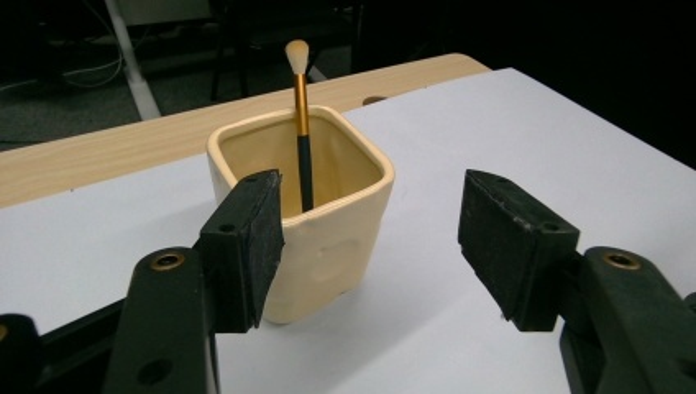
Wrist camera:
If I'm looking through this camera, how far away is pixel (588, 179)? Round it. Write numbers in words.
thirty-eight centimetres
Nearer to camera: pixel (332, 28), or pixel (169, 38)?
pixel (332, 28)
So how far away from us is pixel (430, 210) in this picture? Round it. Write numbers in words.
thirty-two centimetres
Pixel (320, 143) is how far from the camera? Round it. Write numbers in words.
twenty-three centimetres
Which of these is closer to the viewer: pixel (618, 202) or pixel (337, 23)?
pixel (618, 202)
